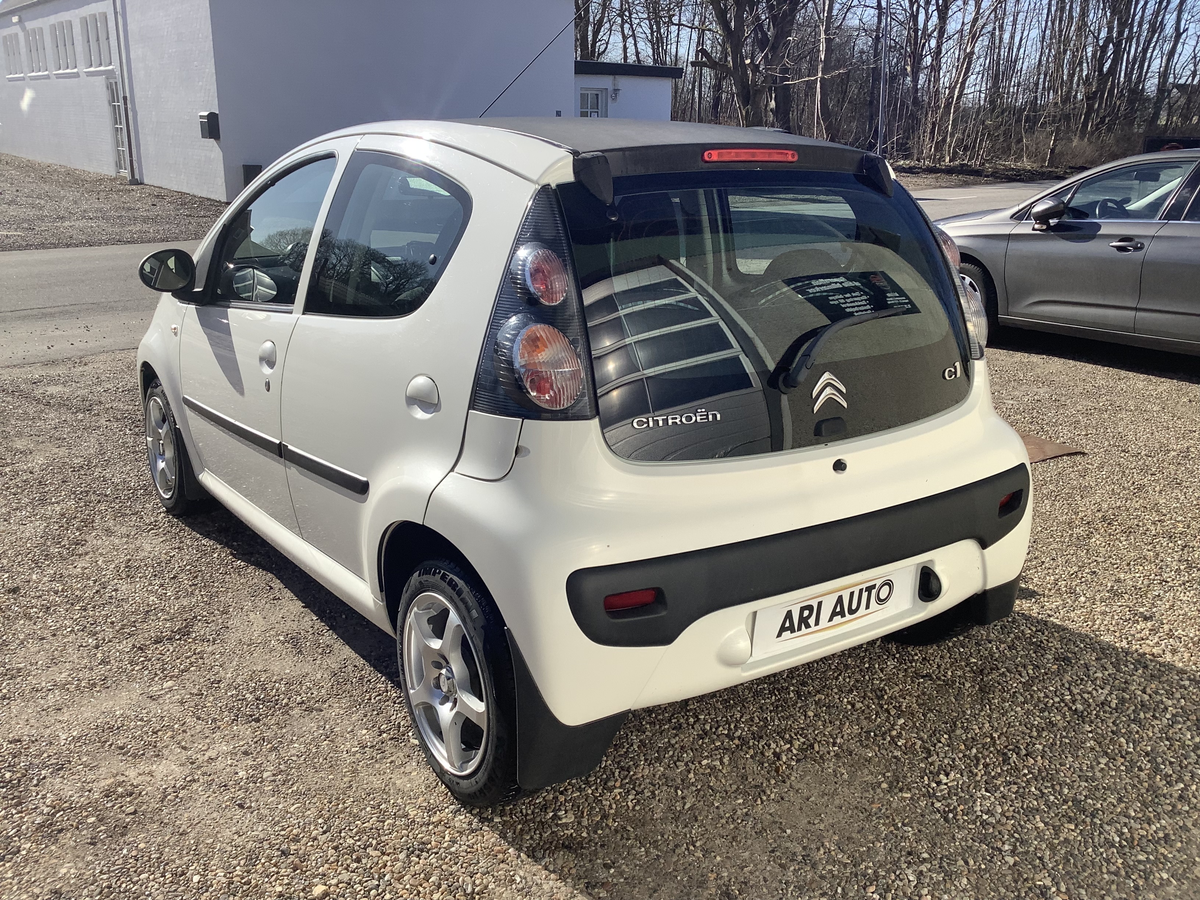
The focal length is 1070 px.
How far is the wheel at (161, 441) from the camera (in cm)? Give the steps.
Edge pixels: (154, 395), (168, 499)
Physical span ≈ 40.3 cm
Apparent span = sqrt((168 - 154)^2 + (499 - 395)^2) = 105 px
Distance from the camera = focal length * physical span / apparent span = 1070 * 40.3 / 105 = 410.7 cm
